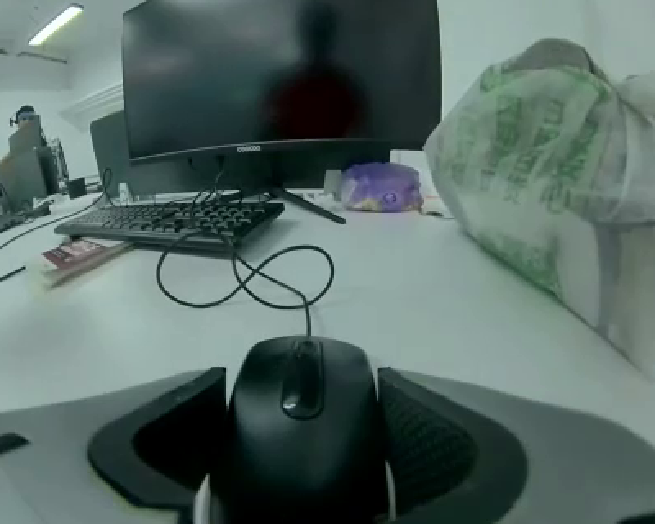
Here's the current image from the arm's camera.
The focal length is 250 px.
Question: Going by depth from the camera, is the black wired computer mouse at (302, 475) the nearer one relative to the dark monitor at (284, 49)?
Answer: Yes

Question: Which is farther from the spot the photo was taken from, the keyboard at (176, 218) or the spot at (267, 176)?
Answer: The spot at (267, 176)

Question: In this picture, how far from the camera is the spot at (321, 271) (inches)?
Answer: Around 10in

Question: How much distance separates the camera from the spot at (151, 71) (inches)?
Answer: Around 13in

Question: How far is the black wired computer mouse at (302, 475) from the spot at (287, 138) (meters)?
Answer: Around 0.42m

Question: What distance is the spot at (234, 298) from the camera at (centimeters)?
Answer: Around 20cm

